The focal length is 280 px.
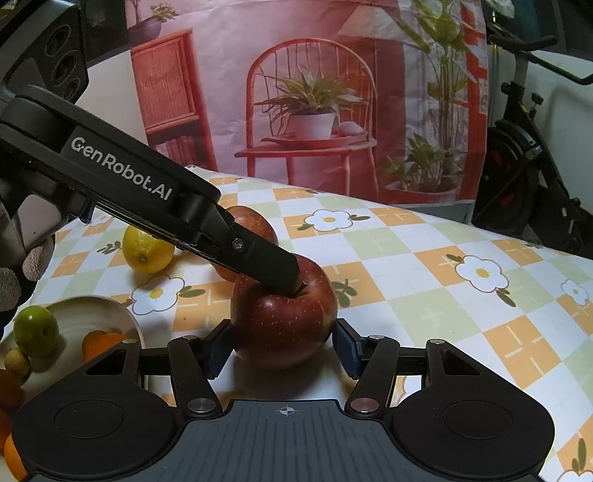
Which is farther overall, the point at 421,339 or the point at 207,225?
the point at 421,339

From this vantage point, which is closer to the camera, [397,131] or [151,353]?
[151,353]

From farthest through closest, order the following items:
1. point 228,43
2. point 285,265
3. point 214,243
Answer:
point 228,43, point 285,265, point 214,243

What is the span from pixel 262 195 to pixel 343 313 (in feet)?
0.857

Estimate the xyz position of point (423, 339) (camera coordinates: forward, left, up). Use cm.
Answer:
(16.6, -9.5, -5.4)

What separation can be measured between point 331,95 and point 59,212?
33.10 inches

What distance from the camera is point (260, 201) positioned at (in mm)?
390

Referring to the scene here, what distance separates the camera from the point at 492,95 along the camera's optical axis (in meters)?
0.723

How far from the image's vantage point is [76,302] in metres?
0.194

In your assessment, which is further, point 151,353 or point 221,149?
point 221,149

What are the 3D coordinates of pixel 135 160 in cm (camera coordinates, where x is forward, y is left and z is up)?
(6.8, 4.3, 2.8)

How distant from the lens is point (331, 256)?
0.259m

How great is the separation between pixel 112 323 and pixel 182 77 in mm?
772

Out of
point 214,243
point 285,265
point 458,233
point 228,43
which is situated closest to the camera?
point 214,243

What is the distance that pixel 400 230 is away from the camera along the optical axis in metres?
0.287

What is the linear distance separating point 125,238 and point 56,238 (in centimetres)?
31.1

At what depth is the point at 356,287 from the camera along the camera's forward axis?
0.219 metres

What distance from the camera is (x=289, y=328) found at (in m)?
0.121

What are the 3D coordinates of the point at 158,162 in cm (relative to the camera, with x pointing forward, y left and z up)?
(7.0, 3.6, 2.8)

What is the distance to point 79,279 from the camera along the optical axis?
0.271 metres

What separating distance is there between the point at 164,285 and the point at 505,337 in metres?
0.296

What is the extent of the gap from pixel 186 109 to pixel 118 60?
572mm

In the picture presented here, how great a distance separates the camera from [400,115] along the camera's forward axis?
2.554 feet
